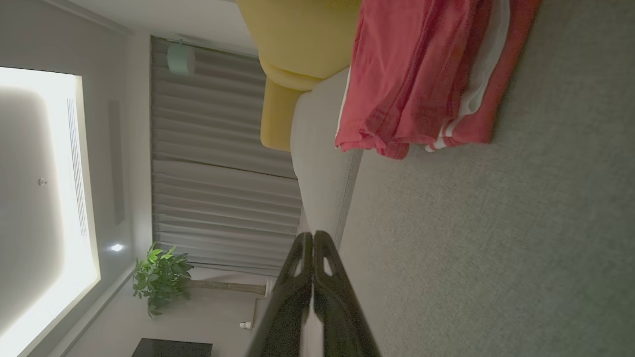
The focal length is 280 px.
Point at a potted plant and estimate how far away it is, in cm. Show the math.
Location: (162, 276)
Edge pixels: (157, 315), (166, 251)
Span in the image = √((166 − 157)² + (315 − 251)²) = 65 px
Physical span ≈ 75.6 cm
Distance from the camera = focal length × physical span ÷ span in the image = 280 × 75.6 ÷ 65 = 325.7 cm
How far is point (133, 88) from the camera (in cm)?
327.6
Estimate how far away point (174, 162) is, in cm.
370.8
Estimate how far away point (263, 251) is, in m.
4.33
